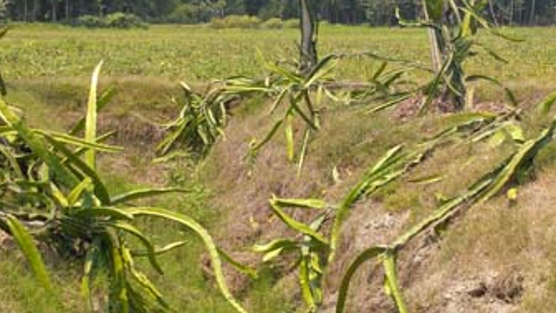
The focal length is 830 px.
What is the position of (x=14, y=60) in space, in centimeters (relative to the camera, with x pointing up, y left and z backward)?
(198, 548, -1777)

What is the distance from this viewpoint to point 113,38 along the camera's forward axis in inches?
1169

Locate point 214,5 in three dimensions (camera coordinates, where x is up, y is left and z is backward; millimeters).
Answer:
(11595, 4860, -65202)

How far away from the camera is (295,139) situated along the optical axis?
901 cm

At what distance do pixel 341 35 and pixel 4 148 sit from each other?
1142 inches

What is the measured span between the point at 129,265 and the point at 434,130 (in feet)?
11.2

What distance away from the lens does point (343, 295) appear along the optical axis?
502 centimetres

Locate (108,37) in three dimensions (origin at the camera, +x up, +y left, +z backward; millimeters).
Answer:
(4388, 6255, -31442)

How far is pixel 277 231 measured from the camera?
7660mm

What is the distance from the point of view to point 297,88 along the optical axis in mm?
8920

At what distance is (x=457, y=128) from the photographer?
22.6 ft

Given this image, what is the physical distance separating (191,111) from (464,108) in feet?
13.9

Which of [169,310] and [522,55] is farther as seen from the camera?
[522,55]

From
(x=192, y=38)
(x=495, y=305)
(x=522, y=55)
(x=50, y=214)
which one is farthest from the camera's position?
(x=192, y=38)

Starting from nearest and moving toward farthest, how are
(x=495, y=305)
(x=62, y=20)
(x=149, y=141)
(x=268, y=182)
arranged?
1. (x=495, y=305)
2. (x=268, y=182)
3. (x=149, y=141)
4. (x=62, y=20)

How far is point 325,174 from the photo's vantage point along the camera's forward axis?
8146mm

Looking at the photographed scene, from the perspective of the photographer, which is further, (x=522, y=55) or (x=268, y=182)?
(x=522, y=55)

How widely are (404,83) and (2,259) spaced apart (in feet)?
19.2

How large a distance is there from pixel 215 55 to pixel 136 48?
9.66ft

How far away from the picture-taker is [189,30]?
42158 millimetres

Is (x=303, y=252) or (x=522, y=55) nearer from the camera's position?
(x=303, y=252)

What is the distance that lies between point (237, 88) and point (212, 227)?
3094 millimetres

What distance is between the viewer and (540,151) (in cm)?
559
